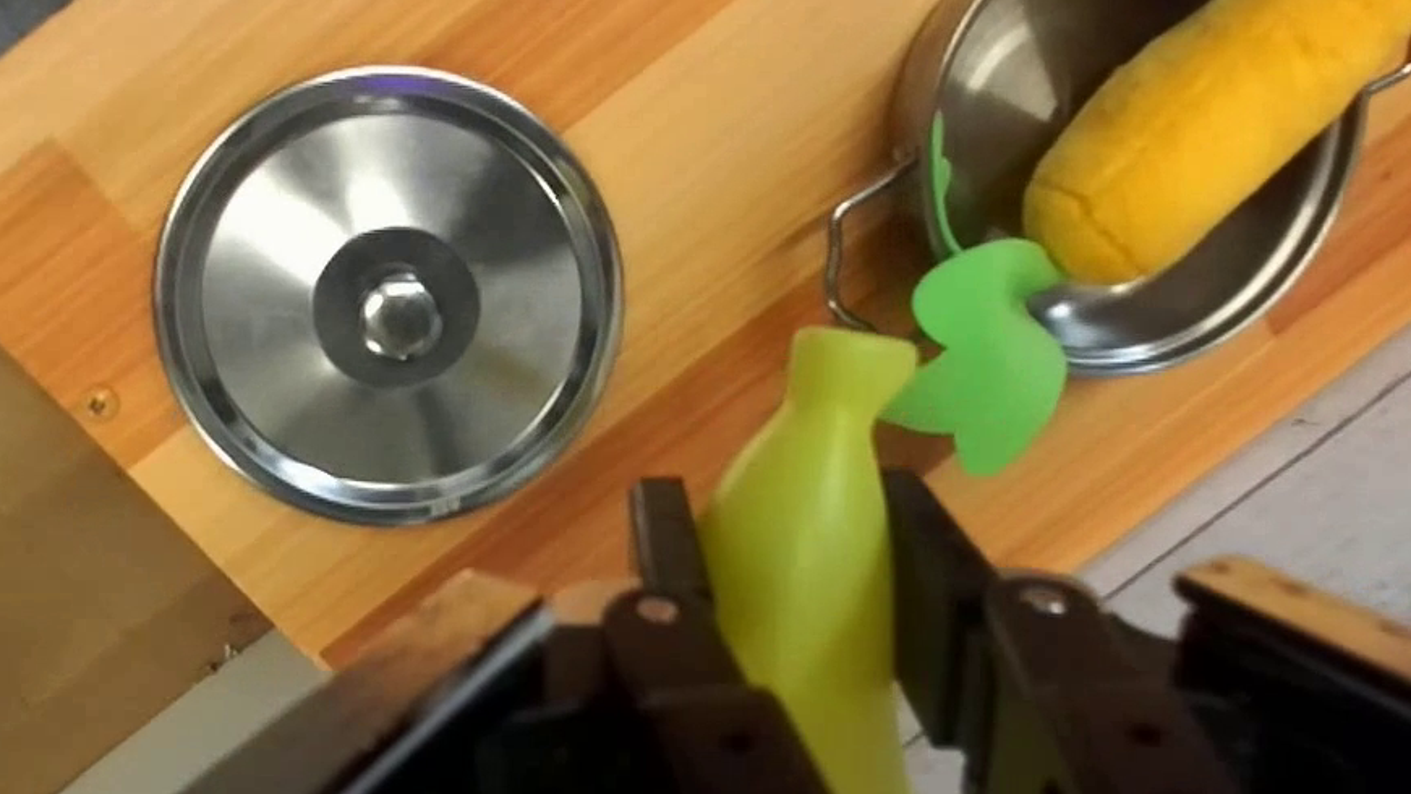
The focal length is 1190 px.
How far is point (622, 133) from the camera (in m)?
0.254
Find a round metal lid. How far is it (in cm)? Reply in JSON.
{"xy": [386, 284], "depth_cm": 25.1}
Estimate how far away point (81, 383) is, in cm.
24.8
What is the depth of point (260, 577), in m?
0.270
